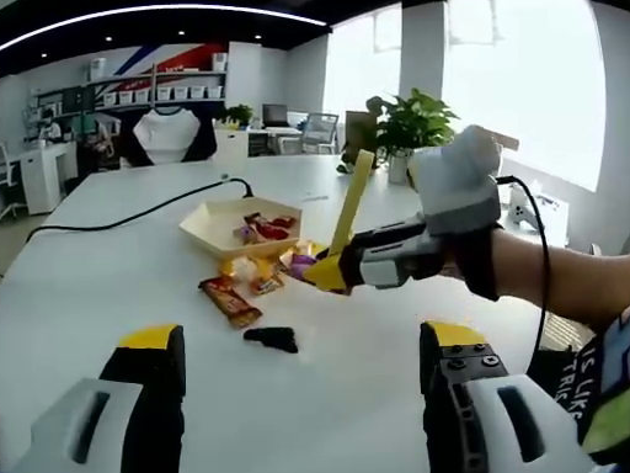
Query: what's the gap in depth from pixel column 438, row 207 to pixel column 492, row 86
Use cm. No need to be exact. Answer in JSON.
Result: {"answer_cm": 148}
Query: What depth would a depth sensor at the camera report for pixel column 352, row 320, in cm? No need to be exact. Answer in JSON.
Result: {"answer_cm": 27}
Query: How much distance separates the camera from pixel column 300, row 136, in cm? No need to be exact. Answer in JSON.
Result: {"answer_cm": 291}
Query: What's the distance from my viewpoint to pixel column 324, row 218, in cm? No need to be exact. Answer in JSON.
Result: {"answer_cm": 53}
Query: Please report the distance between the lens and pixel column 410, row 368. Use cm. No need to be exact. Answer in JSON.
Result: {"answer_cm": 21}
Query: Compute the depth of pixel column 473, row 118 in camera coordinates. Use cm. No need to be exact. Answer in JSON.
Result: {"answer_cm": 194}
